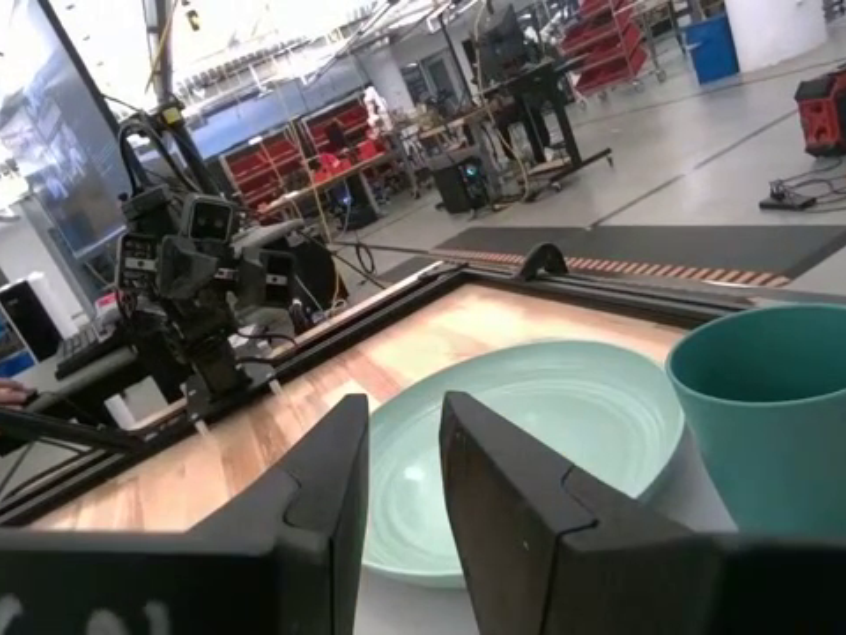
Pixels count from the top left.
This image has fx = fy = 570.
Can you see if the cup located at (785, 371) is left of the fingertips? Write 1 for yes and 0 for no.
0

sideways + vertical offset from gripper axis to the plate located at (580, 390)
right by 16.3 centimeters / down by 14.6 centimeters

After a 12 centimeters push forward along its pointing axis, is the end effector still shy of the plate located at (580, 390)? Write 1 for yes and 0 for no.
1

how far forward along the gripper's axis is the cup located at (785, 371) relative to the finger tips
14.2 centimeters

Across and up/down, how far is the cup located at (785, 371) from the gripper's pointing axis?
right by 19.0 centimeters / down by 5.9 centimeters

